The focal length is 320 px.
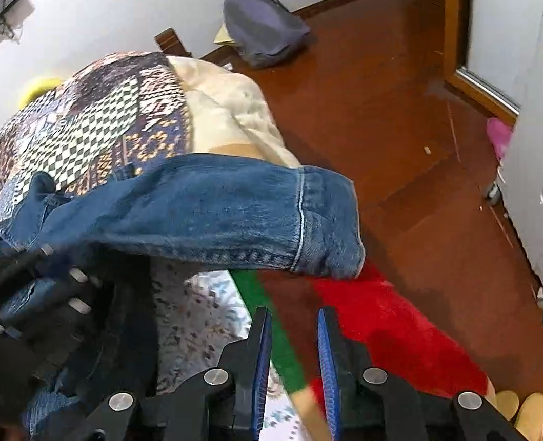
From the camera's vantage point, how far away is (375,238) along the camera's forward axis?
2.663ft

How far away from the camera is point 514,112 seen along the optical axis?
0.746m

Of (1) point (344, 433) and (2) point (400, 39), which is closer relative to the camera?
(1) point (344, 433)

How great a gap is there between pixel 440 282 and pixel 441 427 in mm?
750

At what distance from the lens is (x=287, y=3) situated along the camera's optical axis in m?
1.470

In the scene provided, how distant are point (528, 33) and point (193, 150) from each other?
92.9cm

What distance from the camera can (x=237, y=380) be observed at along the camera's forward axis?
2.91 inches

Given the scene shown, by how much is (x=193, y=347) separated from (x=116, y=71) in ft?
2.124

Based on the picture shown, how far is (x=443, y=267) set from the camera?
0.710 m

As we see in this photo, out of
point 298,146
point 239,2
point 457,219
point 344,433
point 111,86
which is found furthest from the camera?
point 239,2

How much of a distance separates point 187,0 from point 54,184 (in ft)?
4.380

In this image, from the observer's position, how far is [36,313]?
116 mm

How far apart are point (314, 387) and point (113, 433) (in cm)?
11.8

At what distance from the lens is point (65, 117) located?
0.531 meters

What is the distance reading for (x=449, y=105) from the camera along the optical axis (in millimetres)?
950

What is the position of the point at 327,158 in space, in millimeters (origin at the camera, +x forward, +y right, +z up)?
(998, 181, 202)

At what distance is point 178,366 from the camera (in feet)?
0.655

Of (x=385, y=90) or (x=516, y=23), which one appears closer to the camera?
(x=516, y=23)

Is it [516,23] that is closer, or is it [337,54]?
[516,23]

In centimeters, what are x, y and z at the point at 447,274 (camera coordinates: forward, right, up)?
(69.7, 44.4, -13.5)

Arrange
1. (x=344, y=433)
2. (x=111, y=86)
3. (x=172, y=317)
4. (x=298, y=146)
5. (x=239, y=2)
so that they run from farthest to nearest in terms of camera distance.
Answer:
(x=239, y=2)
(x=298, y=146)
(x=111, y=86)
(x=172, y=317)
(x=344, y=433)

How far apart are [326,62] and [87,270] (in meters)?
1.370

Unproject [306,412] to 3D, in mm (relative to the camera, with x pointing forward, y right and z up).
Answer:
(138, 16, -98)
